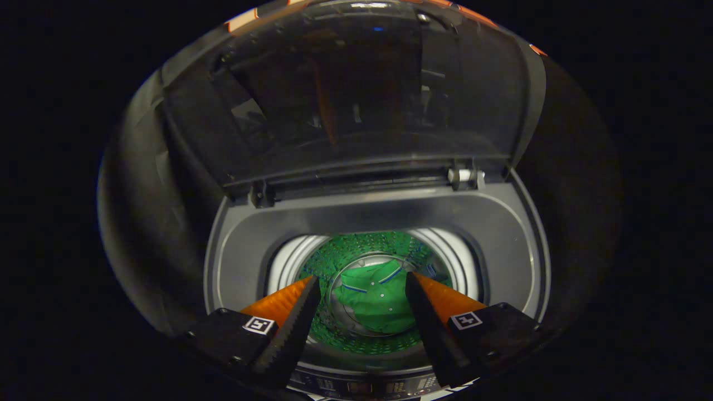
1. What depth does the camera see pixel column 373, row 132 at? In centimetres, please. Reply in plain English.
The z-distance from the camera to pixel column 373, row 132 is 18.3 centimetres.
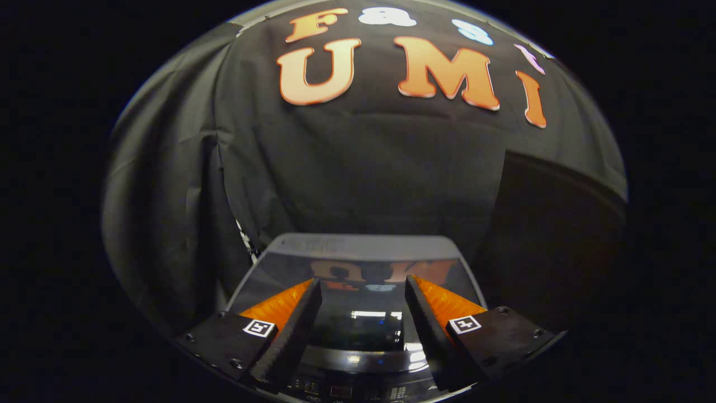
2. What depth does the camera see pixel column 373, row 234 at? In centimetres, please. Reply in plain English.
The z-distance from the camera to pixel column 373, row 234 is 67.3 centimetres.
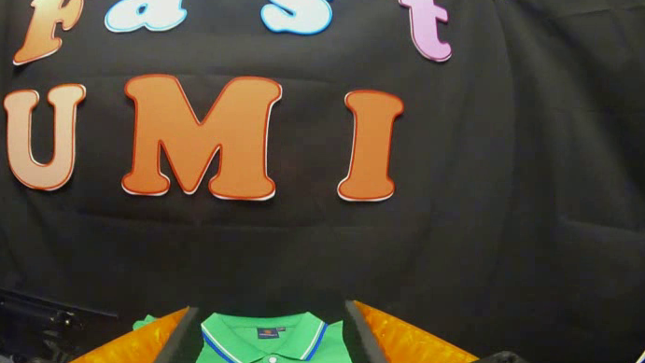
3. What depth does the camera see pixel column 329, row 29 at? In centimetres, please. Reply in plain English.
The z-distance from the camera to pixel column 329, row 29 is 74.0 centimetres.
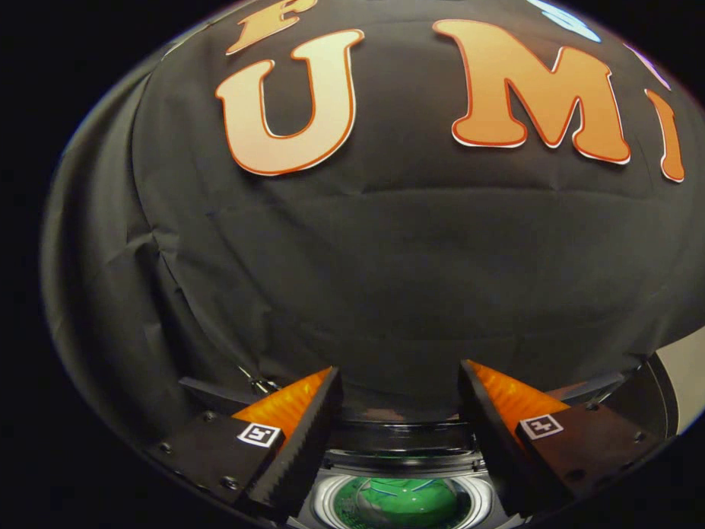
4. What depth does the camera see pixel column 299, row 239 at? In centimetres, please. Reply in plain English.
The z-distance from the camera to pixel column 299, row 239 is 47.9 centimetres.
